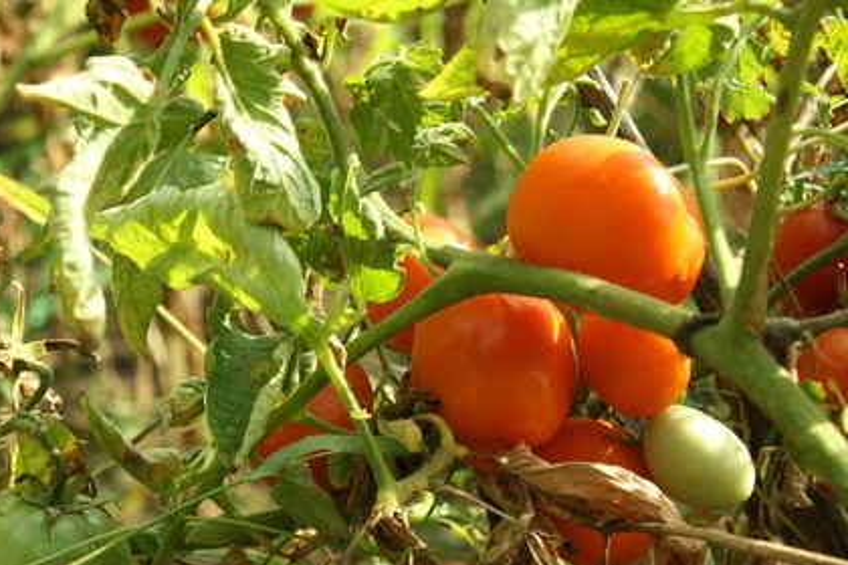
- how long is the ripe red tomato at <608, 216>
Report lengths in cm.
- 6.3 cm.
- How far from the camera would you say the serrated green leaf at <210, 251> is in cm?
- 69.7 cm, roughly.
- check: width of the curled dry leaf at <610, 507> < 4.4 cm? Answer yes or no.
- Yes.
- What is the maximum extent of the curled dry leaf at <610, 507> in cm?
- Roughly 7.0 cm.
